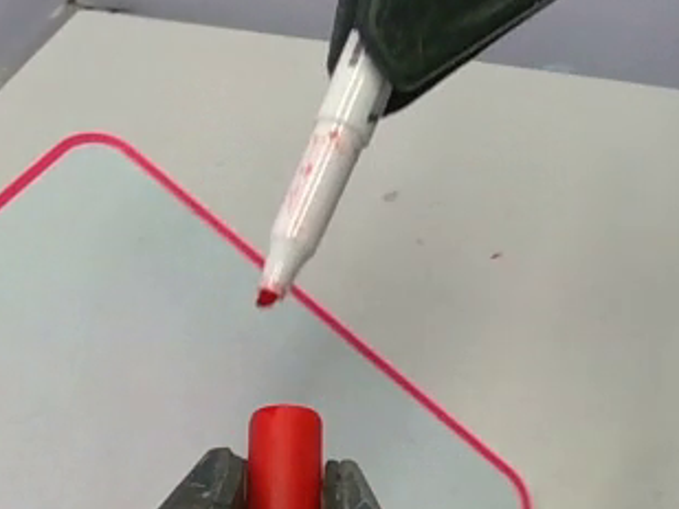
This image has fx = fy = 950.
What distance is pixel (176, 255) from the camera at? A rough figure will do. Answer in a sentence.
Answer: Along the camera's viewing axis, pixel (176, 255) is 46 centimetres out.
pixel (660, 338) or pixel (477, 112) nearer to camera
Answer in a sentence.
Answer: Between pixel (660, 338) and pixel (477, 112), the one that comes first in depth is pixel (660, 338).
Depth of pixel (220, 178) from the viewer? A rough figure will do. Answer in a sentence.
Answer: The distance between the camera and pixel (220, 178) comes out to 74 centimetres.
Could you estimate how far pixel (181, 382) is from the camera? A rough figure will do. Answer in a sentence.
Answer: Pixel (181, 382) sits 43 centimetres from the camera.
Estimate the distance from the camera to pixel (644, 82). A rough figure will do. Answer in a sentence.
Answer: The estimated depth of pixel (644, 82) from the camera is 82 centimetres.
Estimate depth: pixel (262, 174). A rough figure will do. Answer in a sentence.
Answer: In this image, the depth of pixel (262, 174) is roughly 74 centimetres.
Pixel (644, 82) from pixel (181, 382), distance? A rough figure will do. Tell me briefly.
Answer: Straight-line distance, pixel (644, 82) to pixel (181, 382): 55 centimetres.
